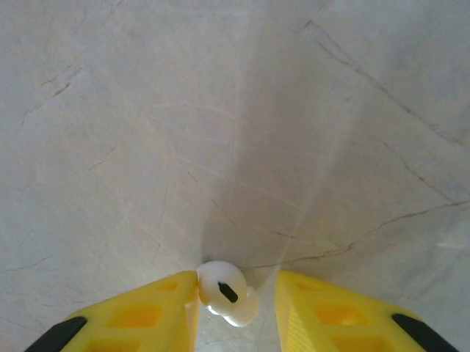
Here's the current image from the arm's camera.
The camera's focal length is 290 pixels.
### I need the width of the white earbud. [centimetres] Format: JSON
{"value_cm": 1.5}

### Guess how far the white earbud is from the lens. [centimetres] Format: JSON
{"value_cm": 9.1}

